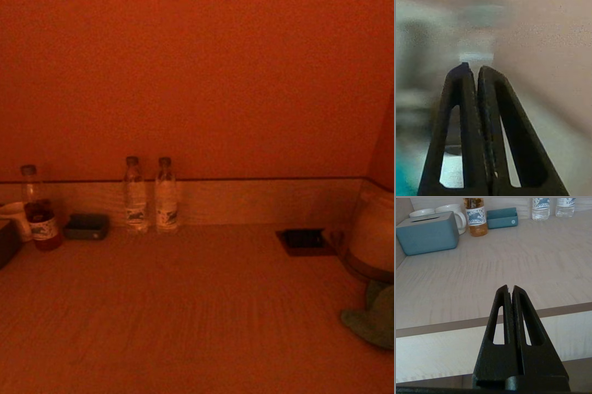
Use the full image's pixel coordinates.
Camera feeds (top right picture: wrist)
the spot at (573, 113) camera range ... 32 centimeters
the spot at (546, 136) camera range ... 33 centimeters
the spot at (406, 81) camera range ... 42 centimeters
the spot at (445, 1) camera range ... 42 centimeters
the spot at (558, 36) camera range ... 32 centimeters
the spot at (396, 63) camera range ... 39 centimeters
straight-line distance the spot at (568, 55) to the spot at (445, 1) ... 18 centimeters
